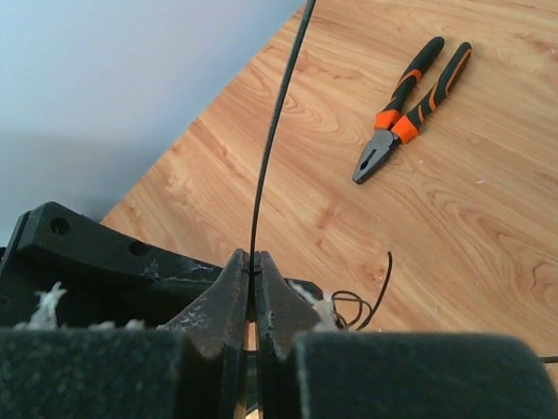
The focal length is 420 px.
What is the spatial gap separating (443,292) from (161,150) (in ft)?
1.715

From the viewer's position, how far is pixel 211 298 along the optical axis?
0.098 meters

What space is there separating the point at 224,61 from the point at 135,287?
0.599 m

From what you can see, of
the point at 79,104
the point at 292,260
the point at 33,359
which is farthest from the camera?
the point at 79,104

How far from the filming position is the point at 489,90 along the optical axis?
1.485 ft

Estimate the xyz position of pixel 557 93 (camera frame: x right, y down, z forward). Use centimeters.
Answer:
(27.1, -11.3, 41.7)

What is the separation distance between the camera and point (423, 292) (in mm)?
395

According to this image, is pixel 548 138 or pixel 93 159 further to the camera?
pixel 93 159

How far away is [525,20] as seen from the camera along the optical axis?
46.9cm

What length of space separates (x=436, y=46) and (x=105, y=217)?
1.937ft

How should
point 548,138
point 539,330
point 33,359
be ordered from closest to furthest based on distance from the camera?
point 33,359 < point 539,330 < point 548,138

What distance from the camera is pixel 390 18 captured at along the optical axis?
1.871 feet

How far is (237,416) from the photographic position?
0.062 m

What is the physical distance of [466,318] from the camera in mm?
369

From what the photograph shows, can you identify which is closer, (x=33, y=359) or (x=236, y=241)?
(x=33, y=359)

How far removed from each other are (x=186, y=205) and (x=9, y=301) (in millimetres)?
463

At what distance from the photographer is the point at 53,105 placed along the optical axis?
58.5 centimetres

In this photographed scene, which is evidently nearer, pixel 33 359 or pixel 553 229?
pixel 33 359

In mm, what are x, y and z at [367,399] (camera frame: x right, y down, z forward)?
(6, 14, 31)

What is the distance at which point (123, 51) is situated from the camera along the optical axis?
0.600 metres

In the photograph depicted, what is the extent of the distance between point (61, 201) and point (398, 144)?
54.2cm

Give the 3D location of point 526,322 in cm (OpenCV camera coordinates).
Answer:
(20.0, 9.1, 34.7)

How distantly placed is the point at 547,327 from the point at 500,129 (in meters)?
0.196
